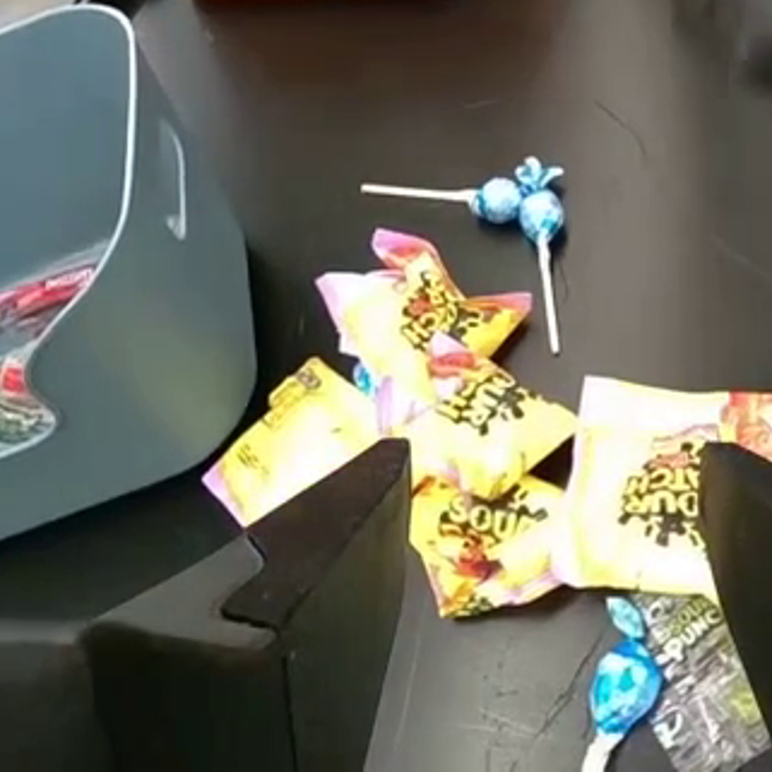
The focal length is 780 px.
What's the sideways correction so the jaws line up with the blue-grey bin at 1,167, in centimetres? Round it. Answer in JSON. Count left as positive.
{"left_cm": 25}
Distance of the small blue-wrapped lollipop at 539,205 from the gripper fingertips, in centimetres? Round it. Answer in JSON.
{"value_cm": 25}
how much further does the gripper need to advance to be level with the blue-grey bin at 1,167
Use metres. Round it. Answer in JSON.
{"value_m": 0.29}
